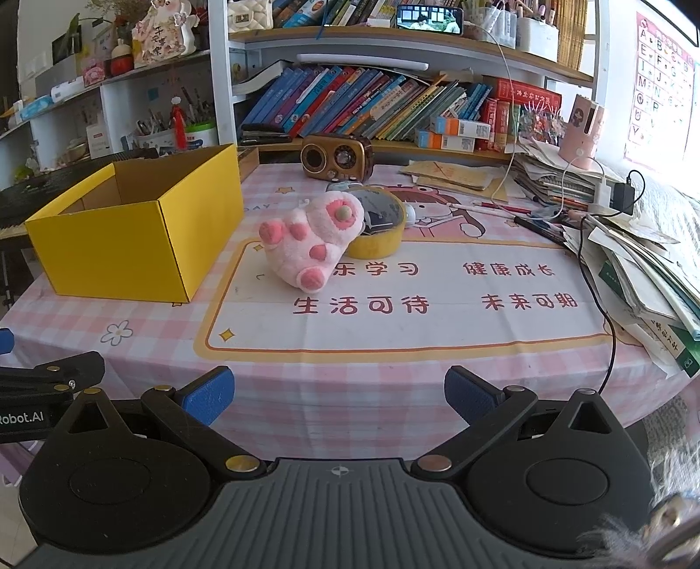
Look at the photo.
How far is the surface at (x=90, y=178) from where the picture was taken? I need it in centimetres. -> About 37.5 centimetres from the camera.
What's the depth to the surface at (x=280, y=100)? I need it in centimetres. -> The surface at (x=280, y=100) sits about 70.5 centimetres away.
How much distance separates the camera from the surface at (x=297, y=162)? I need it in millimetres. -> It's roughly 761 millimetres from the lens.
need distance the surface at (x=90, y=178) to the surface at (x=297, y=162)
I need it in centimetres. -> I get 49.9 centimetres.
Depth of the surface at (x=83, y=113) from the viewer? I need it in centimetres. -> It's roughly 84.2 centimetres from the lens.
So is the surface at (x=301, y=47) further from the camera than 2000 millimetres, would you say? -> no
